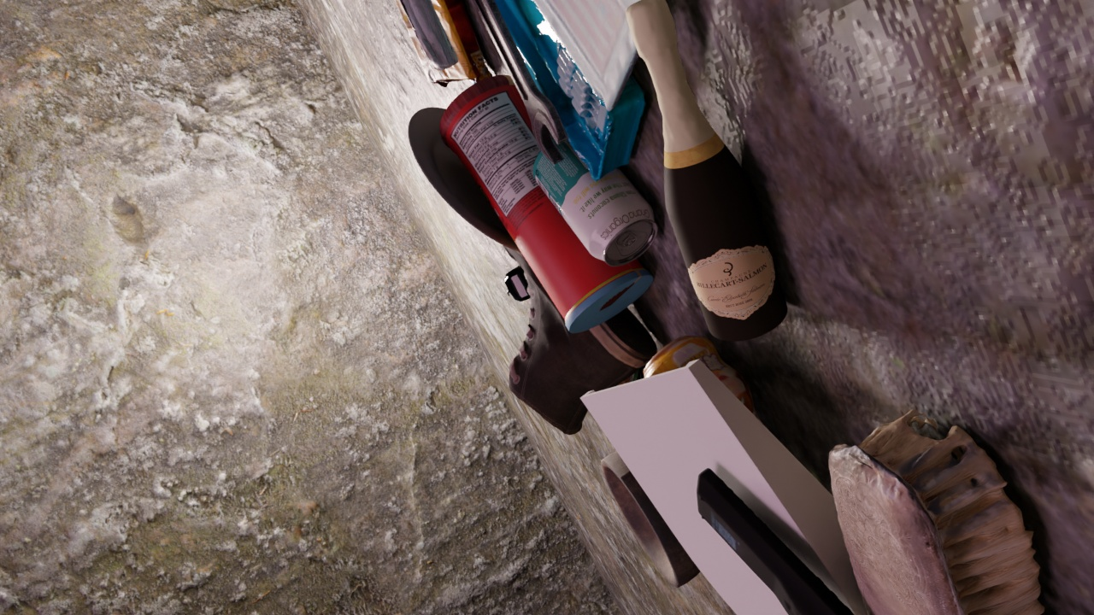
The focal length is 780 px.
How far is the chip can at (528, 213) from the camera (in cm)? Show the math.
Edges: (457, 96), (616, 316)
Actual size across the line of sight ≈ 22.9 cm
Size in pixels = √((616 − 457)² + (316 − 96)²) = 271 px
Distance from the camera = focal length × actual size ÷ size in pixels = 780 × 22.9 ÷ 271 = 65.9 cm
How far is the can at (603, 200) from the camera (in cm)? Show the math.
Edges: (561, 146), (642, 254)
Actual size across the line of sight ≈ 10.0 cm
Size in pixels = √((642 − 561)² + (254 − 146)²) = 135 px
Distance from the camera = focal length × actual size ÷ size in pixels = 780 × 10.0 ÷ 135 = 57.8 cm
